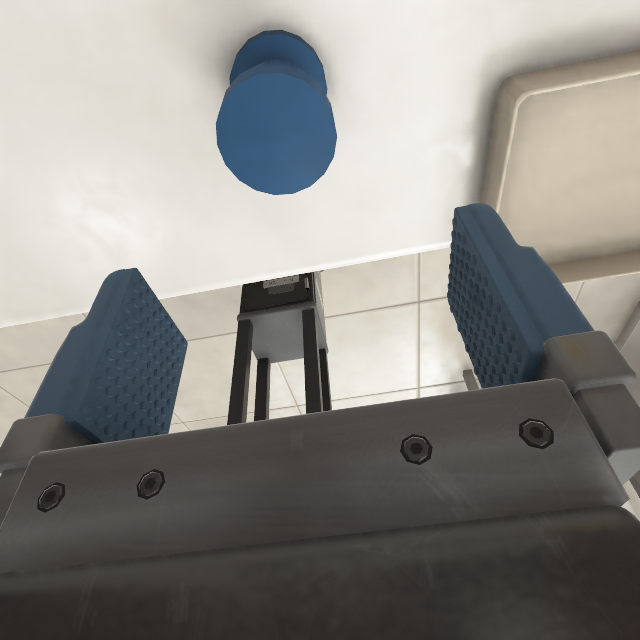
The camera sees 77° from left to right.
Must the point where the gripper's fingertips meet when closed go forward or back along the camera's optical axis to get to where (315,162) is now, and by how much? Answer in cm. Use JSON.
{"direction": "forward", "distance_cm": 6.2}

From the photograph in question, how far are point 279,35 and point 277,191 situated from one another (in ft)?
0.273

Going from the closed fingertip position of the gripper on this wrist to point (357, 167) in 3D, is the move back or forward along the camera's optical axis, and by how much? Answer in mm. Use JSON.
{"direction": "forward", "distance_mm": 144}

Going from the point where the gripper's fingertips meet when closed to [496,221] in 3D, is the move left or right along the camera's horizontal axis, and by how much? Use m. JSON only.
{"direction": "right", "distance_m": 0.052}

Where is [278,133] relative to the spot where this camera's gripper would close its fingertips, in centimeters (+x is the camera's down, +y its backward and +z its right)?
(-7.2, -4.8, -1.3)

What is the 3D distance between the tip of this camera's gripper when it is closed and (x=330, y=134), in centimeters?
9.2

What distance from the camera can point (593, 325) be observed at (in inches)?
64.89

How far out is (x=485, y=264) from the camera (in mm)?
95

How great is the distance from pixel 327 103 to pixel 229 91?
0.043 meters

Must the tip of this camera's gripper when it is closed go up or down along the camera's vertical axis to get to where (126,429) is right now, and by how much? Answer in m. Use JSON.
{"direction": "down", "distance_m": 0.040}

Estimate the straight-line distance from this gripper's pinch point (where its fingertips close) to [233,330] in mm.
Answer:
1449

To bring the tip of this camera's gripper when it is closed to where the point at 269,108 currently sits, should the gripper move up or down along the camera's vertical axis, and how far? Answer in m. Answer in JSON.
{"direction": "up", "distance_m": 0.080}

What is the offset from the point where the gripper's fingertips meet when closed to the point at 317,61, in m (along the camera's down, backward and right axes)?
(-0.130, -0.087, 0.004)

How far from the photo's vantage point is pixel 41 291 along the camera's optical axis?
34.0cm

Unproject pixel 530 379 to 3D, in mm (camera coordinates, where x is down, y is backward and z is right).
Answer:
(13, -85, 45)

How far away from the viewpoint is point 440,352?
67.86 inches

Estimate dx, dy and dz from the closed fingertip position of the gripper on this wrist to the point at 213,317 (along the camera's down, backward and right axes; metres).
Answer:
(0.002, -1.351, -0.390)

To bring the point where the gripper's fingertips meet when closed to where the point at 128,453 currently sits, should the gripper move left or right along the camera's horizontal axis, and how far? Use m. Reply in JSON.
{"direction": "left", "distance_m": 0.028}

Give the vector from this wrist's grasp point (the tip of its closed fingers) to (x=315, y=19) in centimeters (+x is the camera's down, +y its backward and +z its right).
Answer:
(-14.9, -8.2, 0.3)
